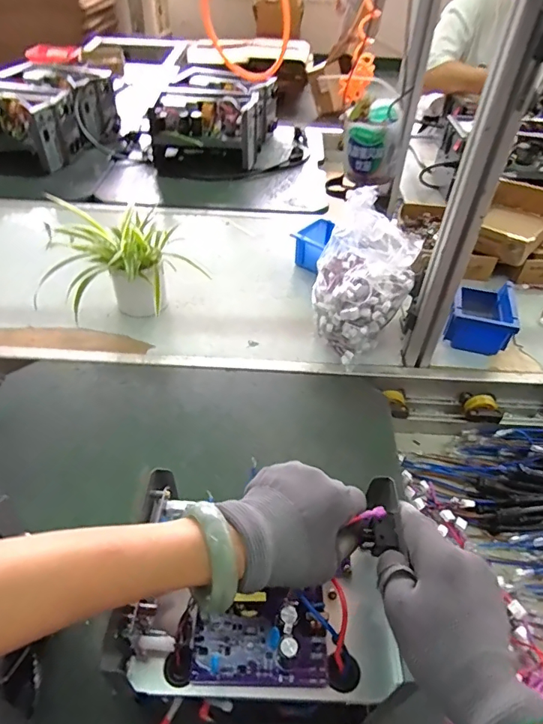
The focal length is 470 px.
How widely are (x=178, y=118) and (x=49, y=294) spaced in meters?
0.687

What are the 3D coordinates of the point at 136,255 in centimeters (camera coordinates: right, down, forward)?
(-22.3, -17.6, 77.0)

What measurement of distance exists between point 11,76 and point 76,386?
1242 millimetres

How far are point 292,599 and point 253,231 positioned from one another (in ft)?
2.891

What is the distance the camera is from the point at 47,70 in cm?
153.1

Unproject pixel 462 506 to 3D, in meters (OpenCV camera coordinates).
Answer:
(0.269, 0.204, 0.659)

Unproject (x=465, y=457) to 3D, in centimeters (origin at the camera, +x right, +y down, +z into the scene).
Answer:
(29.4, 14.5, 70.7)

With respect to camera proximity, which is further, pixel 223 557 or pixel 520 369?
pixel 520 369

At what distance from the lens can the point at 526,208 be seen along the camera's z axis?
1040 millimetres

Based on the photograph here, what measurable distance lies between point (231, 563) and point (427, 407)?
56.4 centimetres

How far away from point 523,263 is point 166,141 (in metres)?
0.945

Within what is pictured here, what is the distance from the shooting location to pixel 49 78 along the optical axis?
57.60 inches

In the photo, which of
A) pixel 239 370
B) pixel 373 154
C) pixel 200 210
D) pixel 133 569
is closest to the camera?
pixel 133 569

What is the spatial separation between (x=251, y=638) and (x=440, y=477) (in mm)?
440

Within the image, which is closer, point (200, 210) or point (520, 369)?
point (520, 369)

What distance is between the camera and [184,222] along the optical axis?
41.82 inches

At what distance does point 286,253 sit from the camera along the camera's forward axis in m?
1.033

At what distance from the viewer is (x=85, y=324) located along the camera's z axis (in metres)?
0.822

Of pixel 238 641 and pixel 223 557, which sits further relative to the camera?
pixel 238 641

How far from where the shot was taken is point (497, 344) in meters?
0.772

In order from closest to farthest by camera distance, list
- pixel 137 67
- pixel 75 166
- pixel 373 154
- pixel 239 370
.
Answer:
pixel 373 154, pixel 239 370, pixel 75 166, pixel 137 67

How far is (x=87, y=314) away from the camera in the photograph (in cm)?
84.2

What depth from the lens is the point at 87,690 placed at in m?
0.439
